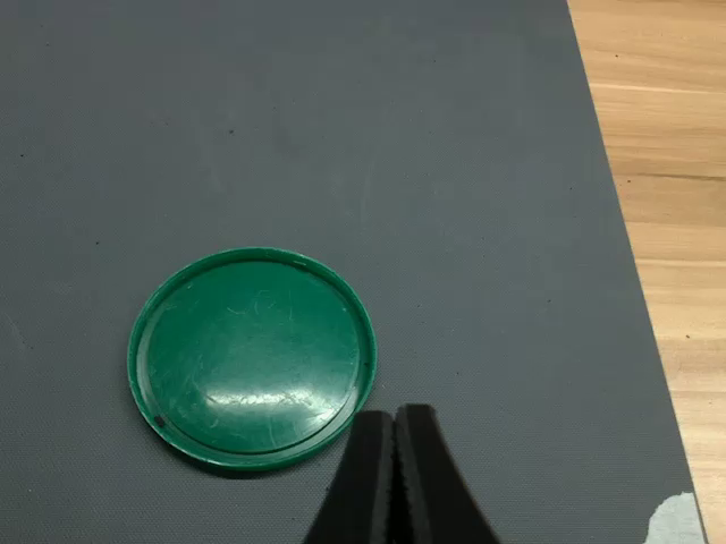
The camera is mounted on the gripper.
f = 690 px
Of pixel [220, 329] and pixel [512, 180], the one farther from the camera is pixel [512, 180].
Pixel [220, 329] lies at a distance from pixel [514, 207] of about 13.8 centimeters.
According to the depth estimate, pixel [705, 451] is 25.1 centimeters from the camera.
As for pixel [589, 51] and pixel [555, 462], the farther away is pixel [589, 51].
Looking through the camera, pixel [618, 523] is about 23.4 centimeters away.
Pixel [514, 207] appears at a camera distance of 30.3 centimeters.
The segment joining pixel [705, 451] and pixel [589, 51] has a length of 21.4 centimeters.
